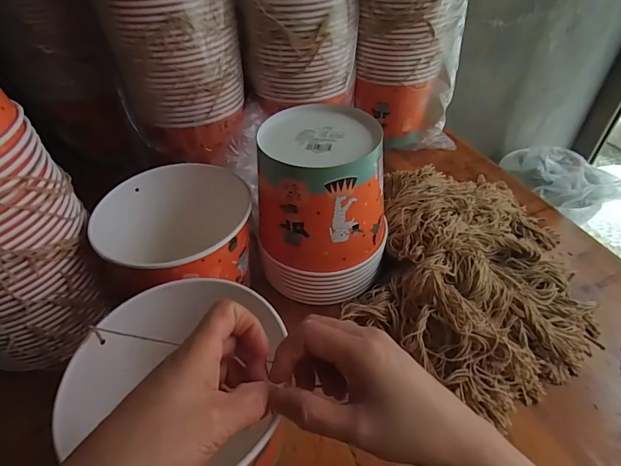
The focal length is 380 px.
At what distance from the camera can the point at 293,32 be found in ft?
1.631

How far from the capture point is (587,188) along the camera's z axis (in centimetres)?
105.1

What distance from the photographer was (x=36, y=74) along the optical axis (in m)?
0.558

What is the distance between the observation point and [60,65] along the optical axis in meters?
0.547

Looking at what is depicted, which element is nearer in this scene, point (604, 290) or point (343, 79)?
point (604, 290)

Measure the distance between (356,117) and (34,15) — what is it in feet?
1.428

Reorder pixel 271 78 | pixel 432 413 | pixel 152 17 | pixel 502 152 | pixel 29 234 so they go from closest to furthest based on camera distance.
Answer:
pixel 432 413
pixel 29 234
pixel 152 17
pixel 271 78
pixel 502 152

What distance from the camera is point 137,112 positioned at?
51.3 centimetres

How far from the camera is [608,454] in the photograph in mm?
345

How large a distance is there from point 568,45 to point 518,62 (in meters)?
0.169

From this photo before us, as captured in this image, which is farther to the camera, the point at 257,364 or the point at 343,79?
the point at 343,79

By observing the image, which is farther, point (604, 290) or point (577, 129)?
point (577, 129)

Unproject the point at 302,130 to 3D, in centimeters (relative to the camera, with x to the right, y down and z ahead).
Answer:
(-0.8, -11.2, 41.3)

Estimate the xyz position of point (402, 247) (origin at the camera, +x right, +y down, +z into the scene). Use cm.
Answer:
(11.2, 1.7, 45.9)

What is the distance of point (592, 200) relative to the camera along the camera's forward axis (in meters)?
1.062

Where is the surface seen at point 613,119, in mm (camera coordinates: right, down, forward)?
(1012, -378, 1264)

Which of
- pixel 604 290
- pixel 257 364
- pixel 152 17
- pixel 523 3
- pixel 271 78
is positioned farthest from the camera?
pixel 523 3

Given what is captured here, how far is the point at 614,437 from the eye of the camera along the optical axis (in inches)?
13.81

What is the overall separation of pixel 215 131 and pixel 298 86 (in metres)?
0.138

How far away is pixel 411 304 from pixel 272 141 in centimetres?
23.1

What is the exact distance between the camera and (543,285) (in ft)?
1.444

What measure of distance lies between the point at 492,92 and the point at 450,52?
604mm

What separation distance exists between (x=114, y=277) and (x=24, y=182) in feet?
0.493
